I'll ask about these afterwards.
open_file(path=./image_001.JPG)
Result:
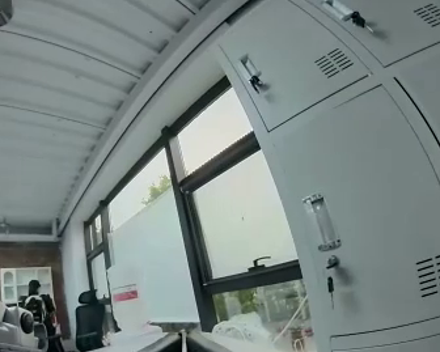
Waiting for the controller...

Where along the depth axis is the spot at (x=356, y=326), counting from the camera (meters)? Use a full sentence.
The z-distance from the camera to the spot at (x=356, y=326) is 0.26 metres.
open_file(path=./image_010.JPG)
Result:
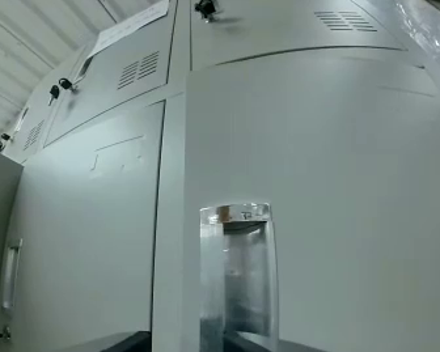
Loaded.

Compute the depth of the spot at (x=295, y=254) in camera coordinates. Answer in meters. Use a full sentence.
The distance from the camera to the spot at (x=295, y=254) is 0.11 metres.
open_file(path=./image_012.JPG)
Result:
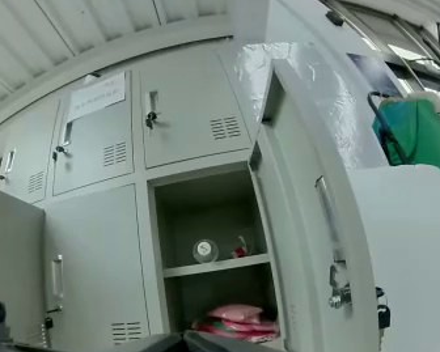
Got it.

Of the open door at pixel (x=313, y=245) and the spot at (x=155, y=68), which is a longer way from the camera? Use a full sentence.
For the open door at pixel (x=313, y=245) versus the spot at (x=155, y=68), the deeper object is the spot at (x=155, y=68).
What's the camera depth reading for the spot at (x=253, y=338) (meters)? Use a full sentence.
The camera sees the spot at (x=253, y=338) at a depth of 0.35 metres.
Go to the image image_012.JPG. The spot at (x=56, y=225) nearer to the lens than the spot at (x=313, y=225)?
No
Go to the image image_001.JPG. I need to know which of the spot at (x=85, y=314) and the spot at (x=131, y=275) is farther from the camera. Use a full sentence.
When the spot at (x=85, y=314) and the spot at (x=131, y=275) are compared by camera distance, the farther is the spot at (x=85, y=314).
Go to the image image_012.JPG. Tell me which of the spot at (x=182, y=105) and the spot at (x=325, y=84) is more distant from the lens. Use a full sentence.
Ranking the spot at (x=182, y=105) and the spot at (x=325, y=84) by depth, the farther comes out as the spot at (x=325, y=84).
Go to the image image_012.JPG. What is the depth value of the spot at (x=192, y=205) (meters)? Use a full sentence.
The range from the camera to the spot at (x=192, y=205) is 0.67 metres.
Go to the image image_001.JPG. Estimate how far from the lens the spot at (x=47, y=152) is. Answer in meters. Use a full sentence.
Relative to the camera, the spot at (x=47, y=152) sits at a depth of 1.92 metres.
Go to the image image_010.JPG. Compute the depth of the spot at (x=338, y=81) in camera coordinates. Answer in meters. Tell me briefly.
The scene depth at the spot at (x=338, y=81) is 0.17 metres.
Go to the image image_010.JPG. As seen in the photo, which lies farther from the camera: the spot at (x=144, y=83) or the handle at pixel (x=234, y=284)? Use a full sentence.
Comparing the spot at (x=144, y=83) with the handle at pixel (x=234, y=284), the object at greater depth is the spot at (x=144, y=83).
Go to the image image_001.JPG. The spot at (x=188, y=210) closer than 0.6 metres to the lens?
No
